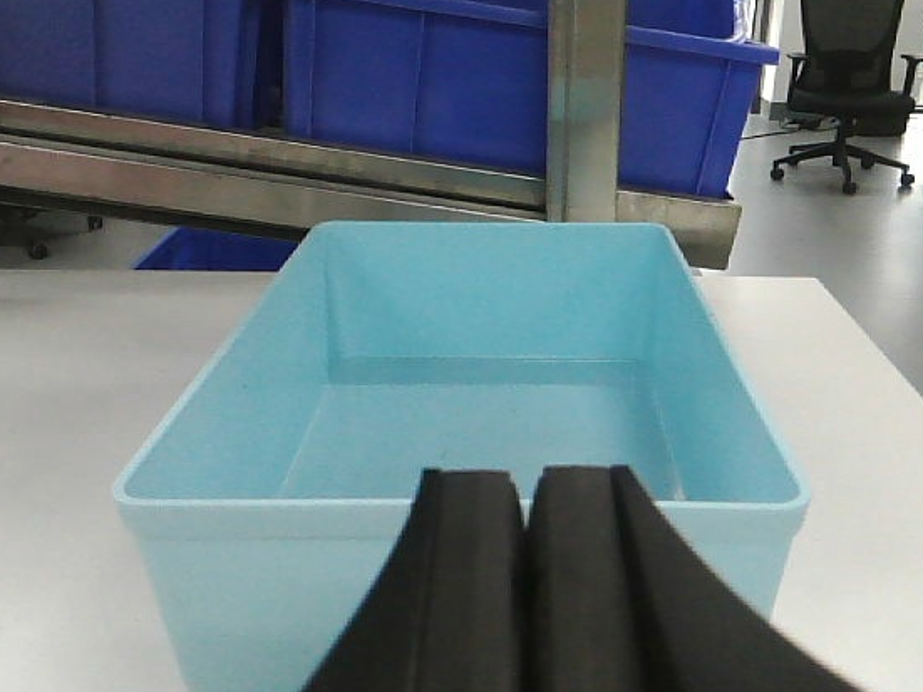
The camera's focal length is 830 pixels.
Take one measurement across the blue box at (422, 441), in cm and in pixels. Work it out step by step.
Physical size: about 25.3 cm
Endpoints: (114, 499), (745, 381)
Size in pixels = sqrt((745 - 114)^2 + (499 - 381)^2) = 642 px
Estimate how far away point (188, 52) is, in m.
0.737
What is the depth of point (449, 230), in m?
0.540
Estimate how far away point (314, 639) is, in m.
0.306
